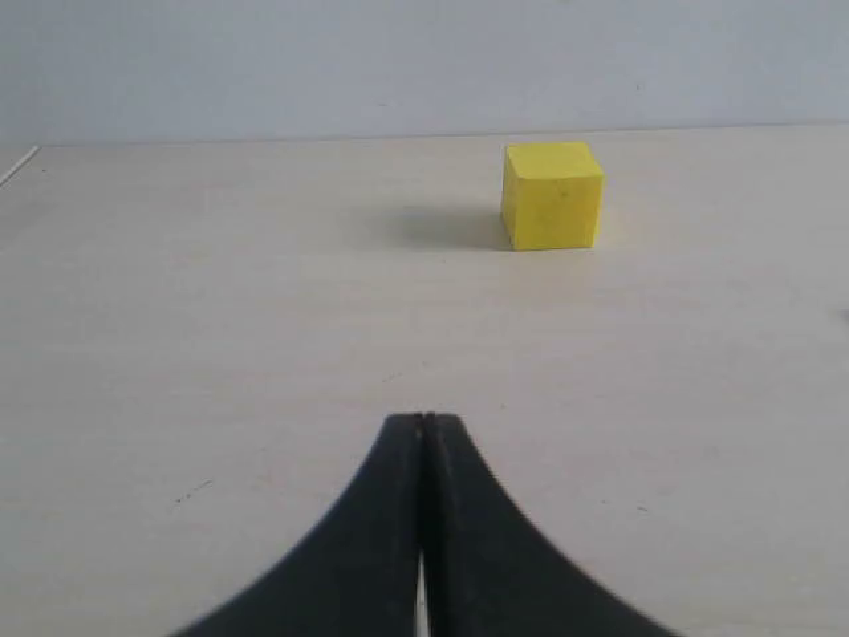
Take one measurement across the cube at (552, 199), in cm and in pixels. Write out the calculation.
Physical span ~ 7.8 cm
Endpoints: (552, 143), (552, 248)
Apparent span = 248 - 143 = 105 px
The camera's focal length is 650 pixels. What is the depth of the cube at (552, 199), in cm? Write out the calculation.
Distance = focal length * physical span / apparent span = 650 * 7.8 / 105 = 48.3 cm
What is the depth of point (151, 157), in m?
0.648
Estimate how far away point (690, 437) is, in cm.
33.7
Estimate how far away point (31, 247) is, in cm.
51.8
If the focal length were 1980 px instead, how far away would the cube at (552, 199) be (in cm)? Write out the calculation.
Distance = focal length * physical span / apparent span = 1980 * 7.8 / 105 = 147.1 cm
